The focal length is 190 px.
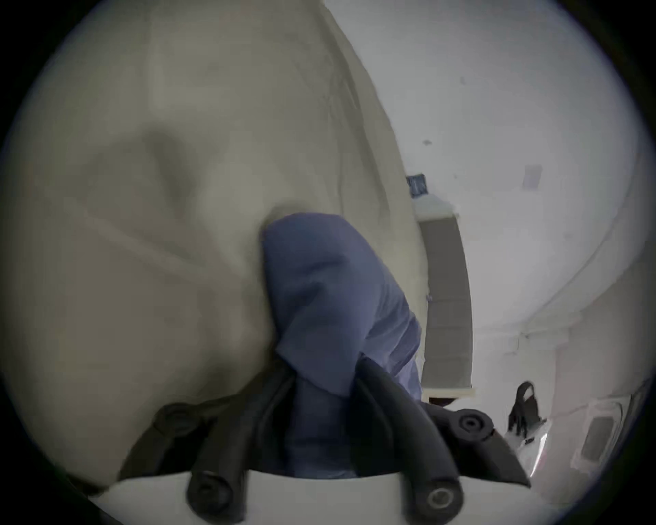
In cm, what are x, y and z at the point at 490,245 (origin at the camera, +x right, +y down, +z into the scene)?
(149.8, -16.7, 137.6)

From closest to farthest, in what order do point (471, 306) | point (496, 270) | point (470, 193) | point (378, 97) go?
point (378, 97) → point (471, 306) → point (470, 193) → point (496, 270)

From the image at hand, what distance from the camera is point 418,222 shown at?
1.366 meters

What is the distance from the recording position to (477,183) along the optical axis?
0.974 m

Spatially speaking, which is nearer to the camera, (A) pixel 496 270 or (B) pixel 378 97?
(B) pixel 378 97

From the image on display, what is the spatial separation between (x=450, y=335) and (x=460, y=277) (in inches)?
14.19

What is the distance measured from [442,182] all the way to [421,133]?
380 millimetres

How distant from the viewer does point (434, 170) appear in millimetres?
1023

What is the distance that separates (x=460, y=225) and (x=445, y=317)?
0.853 metres

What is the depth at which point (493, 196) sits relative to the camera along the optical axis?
99.5 centimetres

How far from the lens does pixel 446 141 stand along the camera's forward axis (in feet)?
2.724

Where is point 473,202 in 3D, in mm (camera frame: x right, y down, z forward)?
(1052, -443, 1112)

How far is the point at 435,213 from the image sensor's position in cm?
129.9

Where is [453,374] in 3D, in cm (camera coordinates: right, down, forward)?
(62.7, 55.3, 73.4)

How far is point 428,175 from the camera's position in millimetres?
1066

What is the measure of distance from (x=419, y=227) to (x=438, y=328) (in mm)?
730

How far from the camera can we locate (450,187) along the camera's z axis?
1083mm

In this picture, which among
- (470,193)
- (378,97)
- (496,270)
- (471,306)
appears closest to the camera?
(378,97)

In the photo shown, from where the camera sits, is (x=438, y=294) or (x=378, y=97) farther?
(x=438, y=294)

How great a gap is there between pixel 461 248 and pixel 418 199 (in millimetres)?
462

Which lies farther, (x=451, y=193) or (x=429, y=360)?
(x=451, y=193)

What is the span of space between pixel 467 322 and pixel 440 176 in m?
0.903

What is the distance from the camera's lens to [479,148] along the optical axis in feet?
2.551
